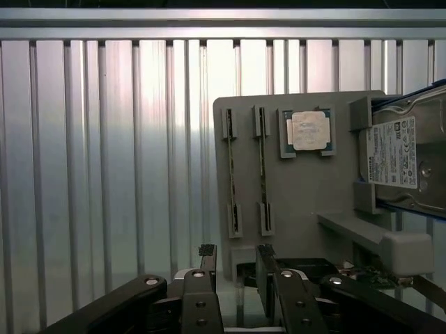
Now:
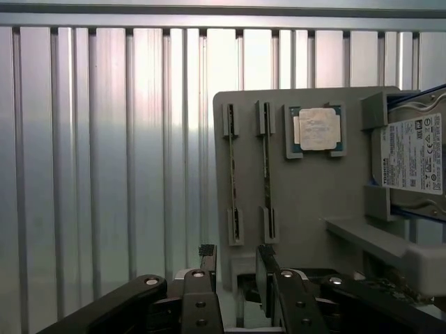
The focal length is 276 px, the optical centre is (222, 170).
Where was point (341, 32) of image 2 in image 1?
[330, 41]
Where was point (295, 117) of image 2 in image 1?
[288, 120]
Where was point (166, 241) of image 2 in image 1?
[171, 235]
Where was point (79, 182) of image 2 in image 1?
[91, 182]
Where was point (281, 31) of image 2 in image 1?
[275, 41]
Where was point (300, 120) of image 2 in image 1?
[292, 122]
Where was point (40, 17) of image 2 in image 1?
[54, 31]
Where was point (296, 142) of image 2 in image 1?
[289, 143]
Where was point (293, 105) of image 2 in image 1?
[286, 109]
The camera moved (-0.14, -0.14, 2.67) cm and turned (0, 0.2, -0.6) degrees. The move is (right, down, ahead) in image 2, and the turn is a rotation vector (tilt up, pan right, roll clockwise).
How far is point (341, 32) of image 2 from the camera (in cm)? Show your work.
Same point in image 1: (330, 41)
Lens distortion: small
Without the rotation = (330, 41) rotated by (0, -0.2, 0.6) degrees = (330, 42)
Disparity in x = 330 − 341 = -11 px
Pixels from centre = 330 − 222 = 108 px
Depth = (focal length × move right − pixels from centre × move ahead) / disparity = (276 × (-0.14) − 108 × 2.67) / (-11) = (-38.64 − 288.36) / (-11) = -327 / (-11) = 29.7 cm
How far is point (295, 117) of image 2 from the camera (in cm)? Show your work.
Same point in image 1: (288, 120)
Lens distortion: small
Without the rotation = (288, 120) rotated by (0, -0.2, 0.6) degrees = (288, 121)
Disparity in x = 288 − 295 = -7 px, too small to triangulate
Depth by eye ≈ 28.2 cm
